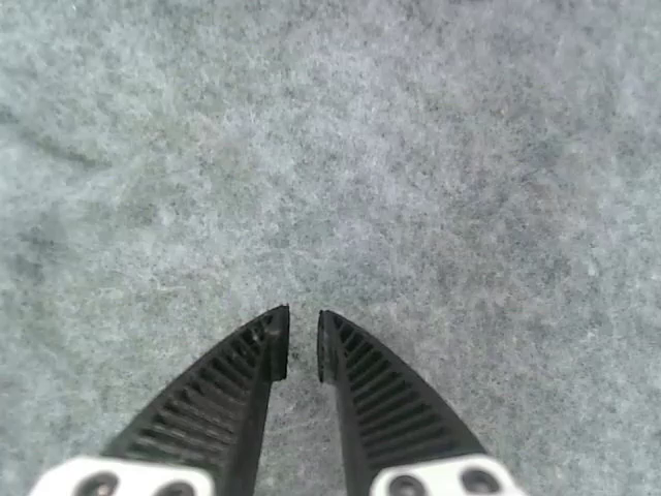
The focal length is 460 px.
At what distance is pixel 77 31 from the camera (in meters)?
0.132

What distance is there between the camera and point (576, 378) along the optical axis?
15.5 cm

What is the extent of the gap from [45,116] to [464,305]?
0.134 metres

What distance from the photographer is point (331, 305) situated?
14.1 cm

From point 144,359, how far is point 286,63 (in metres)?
0.096

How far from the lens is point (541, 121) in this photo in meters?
0.158

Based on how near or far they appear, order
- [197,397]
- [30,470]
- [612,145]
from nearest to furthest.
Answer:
[197,397] → [30,470] → [612,145]

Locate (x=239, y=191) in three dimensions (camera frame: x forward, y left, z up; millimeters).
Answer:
(137, 30, 17)

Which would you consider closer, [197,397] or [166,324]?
[197,397]

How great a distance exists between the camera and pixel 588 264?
15.7 cm

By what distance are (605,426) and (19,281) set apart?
0.185 m

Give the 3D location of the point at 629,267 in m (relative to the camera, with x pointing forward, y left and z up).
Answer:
(0.160, -0.099, -0.006)

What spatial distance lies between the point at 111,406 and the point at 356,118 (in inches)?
4.31

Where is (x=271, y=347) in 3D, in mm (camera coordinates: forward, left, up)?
(114, 17, -24)

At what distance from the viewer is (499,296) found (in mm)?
151

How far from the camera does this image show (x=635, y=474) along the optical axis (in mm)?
158

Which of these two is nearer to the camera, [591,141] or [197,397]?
[197,397]

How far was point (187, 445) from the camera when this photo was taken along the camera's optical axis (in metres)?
0.082

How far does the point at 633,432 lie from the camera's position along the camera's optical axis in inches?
6.22

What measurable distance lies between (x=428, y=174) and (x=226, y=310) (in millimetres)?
75

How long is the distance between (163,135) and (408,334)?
94 millimetres

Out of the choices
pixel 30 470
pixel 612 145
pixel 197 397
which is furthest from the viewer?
pixel 612 145
